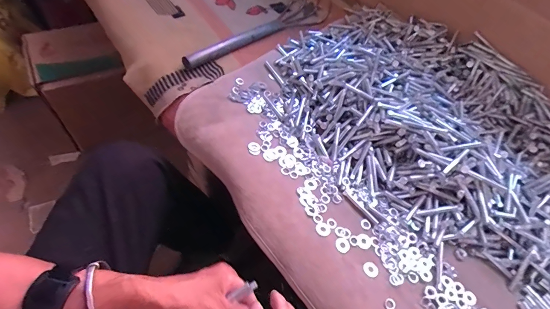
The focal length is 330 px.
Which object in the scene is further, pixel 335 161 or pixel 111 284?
pixel 335 161

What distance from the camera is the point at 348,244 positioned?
15.43 inches

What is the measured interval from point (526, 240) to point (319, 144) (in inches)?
10.99

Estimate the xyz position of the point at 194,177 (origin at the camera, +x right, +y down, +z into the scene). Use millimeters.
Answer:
(-192, 55, 782)

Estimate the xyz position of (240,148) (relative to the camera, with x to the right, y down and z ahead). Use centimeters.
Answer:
(-4.6, -0.8, 43.9)

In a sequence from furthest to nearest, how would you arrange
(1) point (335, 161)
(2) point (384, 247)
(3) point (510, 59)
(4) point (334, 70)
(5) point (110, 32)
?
(5) point (110, 32)
(3) point (510, 59)
(4) point (334, 70)
(1) point (335, 161)
(2) point (384, 247)

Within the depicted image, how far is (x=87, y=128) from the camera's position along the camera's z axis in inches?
35.35

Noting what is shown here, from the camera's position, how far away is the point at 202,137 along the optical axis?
0.456 metres

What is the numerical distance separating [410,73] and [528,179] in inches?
8.42

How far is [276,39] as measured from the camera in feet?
1.978

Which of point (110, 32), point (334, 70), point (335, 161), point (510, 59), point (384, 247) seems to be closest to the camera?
point (384, 247)

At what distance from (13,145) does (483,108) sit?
109.9 centimetres

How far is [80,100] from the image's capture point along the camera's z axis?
0.799 m

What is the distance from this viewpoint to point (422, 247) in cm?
39.9

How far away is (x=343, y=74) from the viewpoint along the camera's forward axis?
1.544 feet

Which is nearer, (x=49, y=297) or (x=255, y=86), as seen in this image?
(x=49, y=297)

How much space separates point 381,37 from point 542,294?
43.2 centimetres

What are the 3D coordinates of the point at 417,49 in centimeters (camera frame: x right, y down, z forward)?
(24.5, -18.0, 55.9)

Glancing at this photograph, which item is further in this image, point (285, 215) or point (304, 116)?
point (304, 116)

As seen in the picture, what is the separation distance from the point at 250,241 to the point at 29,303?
45.7cm

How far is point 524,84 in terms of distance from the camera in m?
0.528

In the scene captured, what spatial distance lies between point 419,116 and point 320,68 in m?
0.160

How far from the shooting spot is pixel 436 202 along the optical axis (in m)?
0.423
